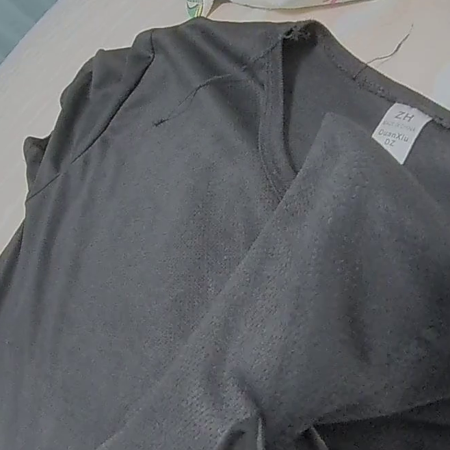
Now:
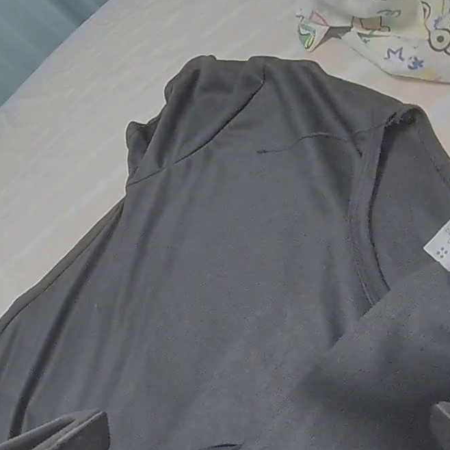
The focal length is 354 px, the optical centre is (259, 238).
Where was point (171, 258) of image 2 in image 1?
[75, 263]
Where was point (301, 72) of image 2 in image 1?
[189, 30]
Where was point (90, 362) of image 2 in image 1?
[9, 409]
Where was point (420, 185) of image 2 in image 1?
[338, 99]
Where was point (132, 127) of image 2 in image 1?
[29, 143]
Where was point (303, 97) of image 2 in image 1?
[194, 53]
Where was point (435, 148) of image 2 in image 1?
[344, 57]
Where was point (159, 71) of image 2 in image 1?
[57, 89]
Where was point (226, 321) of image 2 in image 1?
[140, 314]
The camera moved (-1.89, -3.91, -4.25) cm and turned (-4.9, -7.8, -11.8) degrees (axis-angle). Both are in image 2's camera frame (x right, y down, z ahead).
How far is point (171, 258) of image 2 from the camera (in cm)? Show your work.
Match in image 1: (75, 263)
Lens distortion: too large to triangulate
Depth by eye ≈ 26.3 cm
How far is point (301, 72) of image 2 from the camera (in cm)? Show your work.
Match in image 1: (189, 30)
Lens distortion: too large to triangulate
Depth by eye ≈ 25.0 cm
